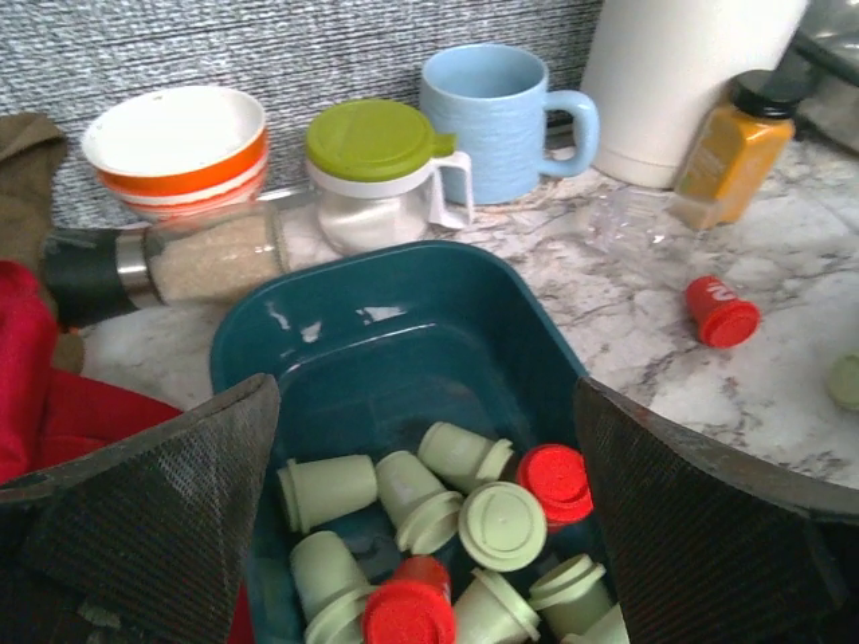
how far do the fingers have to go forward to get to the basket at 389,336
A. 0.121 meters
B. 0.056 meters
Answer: A
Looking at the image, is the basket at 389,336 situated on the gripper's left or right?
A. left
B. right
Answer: A
